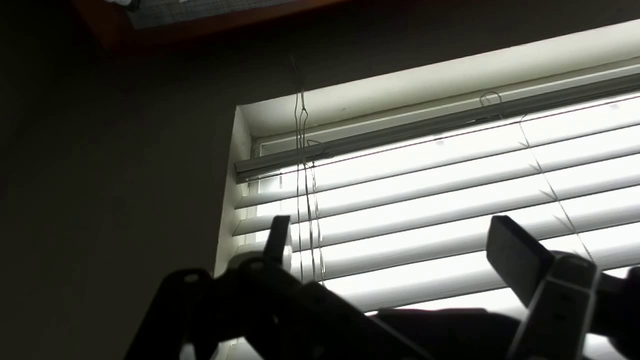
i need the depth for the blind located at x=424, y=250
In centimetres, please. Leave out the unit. 41.4
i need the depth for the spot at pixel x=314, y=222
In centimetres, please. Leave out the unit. 47.2
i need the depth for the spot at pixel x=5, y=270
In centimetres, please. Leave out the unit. 46.4
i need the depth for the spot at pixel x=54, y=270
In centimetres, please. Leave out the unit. 44.7
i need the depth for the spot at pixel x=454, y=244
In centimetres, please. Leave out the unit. 41.2
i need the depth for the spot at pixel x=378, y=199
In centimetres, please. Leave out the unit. 47.1
